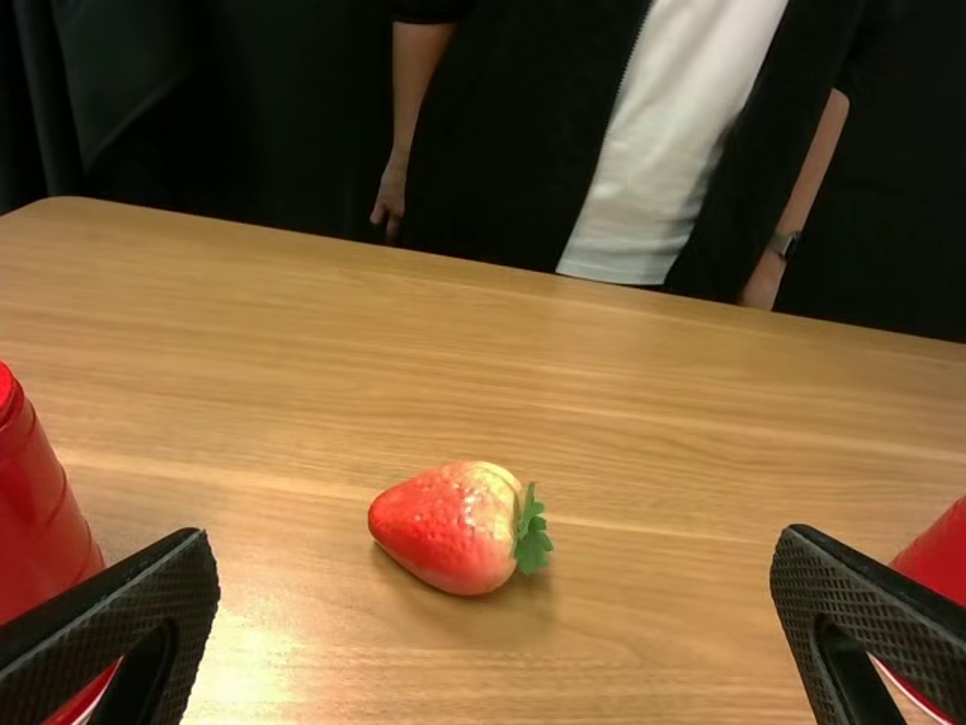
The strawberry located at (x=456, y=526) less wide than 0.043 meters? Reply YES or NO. NO
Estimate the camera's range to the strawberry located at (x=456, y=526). 0.247 meters
